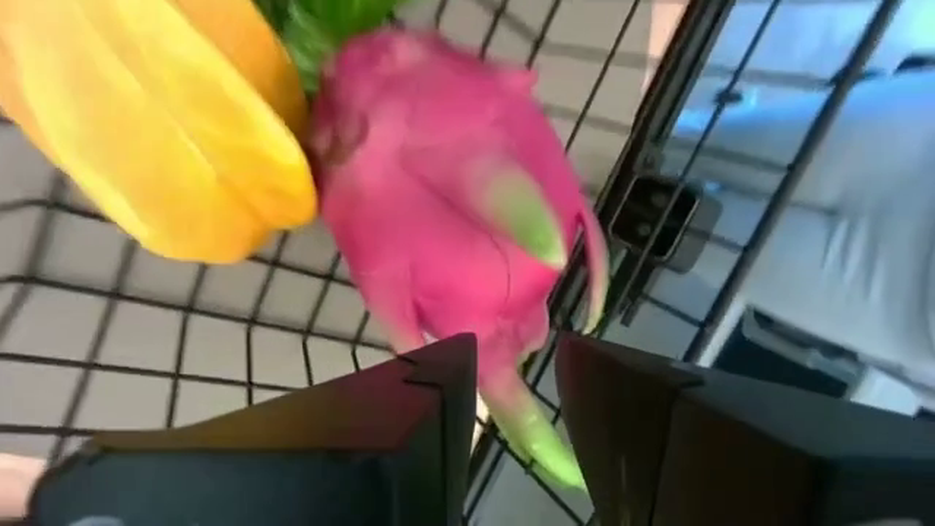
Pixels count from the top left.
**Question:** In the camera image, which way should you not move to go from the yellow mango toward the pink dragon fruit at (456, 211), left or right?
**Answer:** Left.

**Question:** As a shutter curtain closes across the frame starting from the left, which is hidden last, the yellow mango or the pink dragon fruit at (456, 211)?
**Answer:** The pink dragon fruit.

